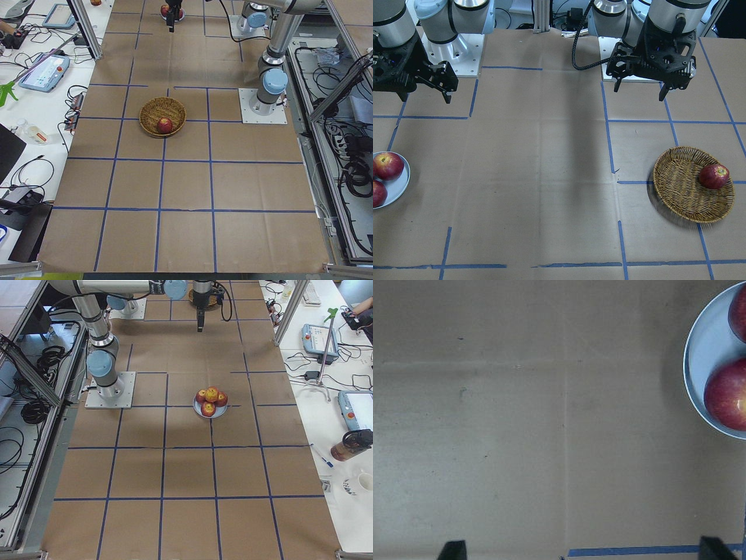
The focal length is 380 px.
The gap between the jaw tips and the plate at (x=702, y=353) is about 348 millimetres.
